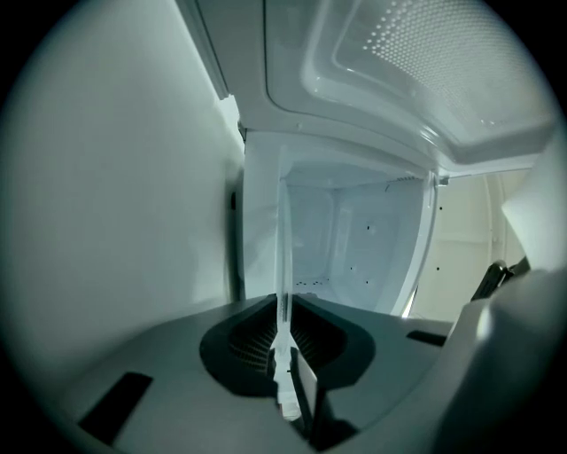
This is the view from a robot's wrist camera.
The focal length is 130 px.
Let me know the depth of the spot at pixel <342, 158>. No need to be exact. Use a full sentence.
The spot at pixel <342, 158> is at a depth of 11cm.

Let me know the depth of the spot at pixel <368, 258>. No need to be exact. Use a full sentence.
The spot at pixel <368, 258> is at a depth of 24cm.

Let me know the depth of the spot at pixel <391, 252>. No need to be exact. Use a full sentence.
The spot at pixel <391, 252> is at a depth of 17cm.

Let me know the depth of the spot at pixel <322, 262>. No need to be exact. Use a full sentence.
The spot at pixel <322, 262> is at a depth of 39cm.

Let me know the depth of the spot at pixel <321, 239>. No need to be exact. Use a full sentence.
The spot at pixel <321, 239> is at a depth of 38cm.

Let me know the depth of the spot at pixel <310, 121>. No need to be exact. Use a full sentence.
The spot at pixel <310, 121> is at a depth of 7cm.

